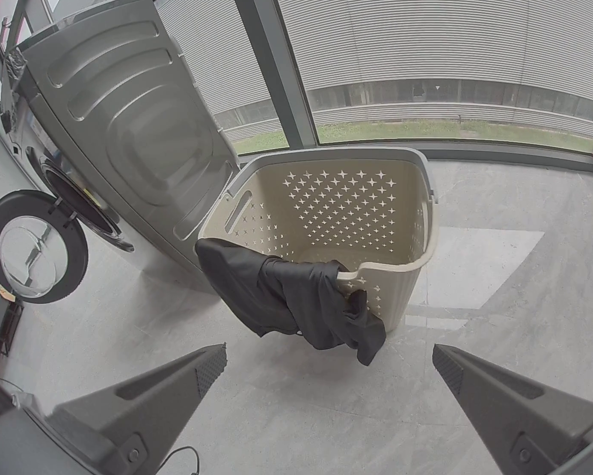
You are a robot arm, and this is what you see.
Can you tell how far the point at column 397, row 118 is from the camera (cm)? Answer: 79.3 cm
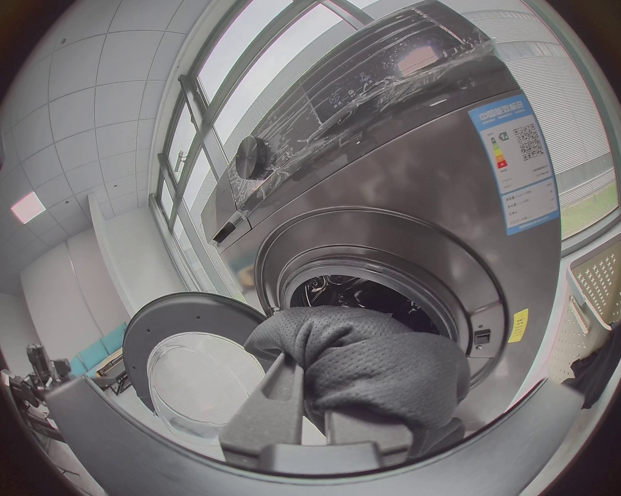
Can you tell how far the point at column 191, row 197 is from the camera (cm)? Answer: 199.2 cm
